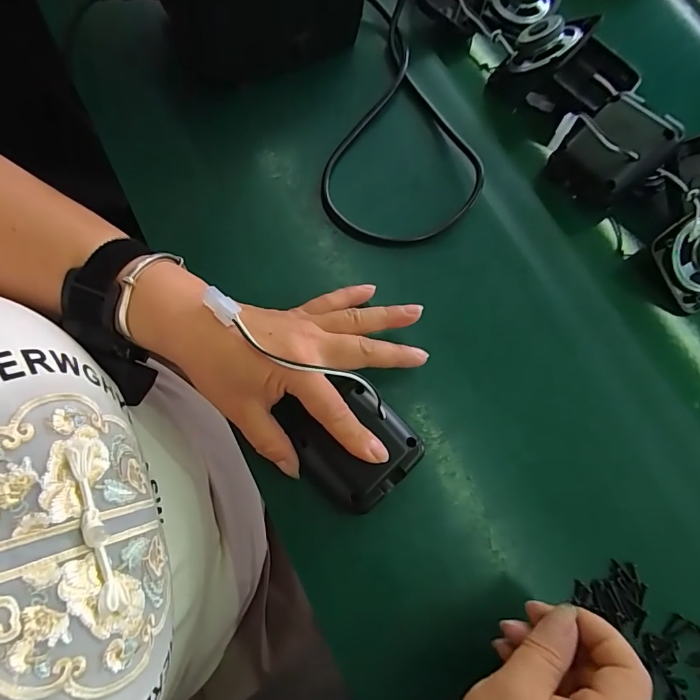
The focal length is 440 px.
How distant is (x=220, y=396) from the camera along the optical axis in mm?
258

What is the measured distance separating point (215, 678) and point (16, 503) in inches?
13.12

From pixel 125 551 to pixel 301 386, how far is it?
121 millimetres

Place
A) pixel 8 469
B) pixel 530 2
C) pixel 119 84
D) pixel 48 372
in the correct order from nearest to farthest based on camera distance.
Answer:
1. pixel 8 469
2. pixel 48 372
3. pixel 119 84
4. pixel 530 2

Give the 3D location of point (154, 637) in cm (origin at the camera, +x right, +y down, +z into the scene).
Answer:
(-9.7, 14.2, 20.0)

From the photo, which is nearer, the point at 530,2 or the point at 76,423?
the point at 76,423

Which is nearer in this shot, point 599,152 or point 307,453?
point 307,453

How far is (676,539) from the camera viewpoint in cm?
29.5

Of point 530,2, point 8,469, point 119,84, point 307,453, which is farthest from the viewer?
point 530,2

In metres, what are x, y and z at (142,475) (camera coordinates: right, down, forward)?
(-0.119, 0.072, 0.237)

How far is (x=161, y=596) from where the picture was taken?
0.215 metres

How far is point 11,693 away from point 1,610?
0.029 meters

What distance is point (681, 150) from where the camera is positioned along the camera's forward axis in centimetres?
36.9

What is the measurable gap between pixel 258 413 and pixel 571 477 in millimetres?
219

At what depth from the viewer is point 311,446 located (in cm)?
26.8

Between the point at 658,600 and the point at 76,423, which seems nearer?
the point at 76,423

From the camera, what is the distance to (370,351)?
274mm

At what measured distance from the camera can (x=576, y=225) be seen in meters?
0.381

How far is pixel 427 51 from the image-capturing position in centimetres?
42.0

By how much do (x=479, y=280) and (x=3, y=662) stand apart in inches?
13.47

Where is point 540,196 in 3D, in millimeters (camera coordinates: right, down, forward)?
(155, -126, 388)

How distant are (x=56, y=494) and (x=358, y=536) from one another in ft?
0.604

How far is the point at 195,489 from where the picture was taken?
322mm
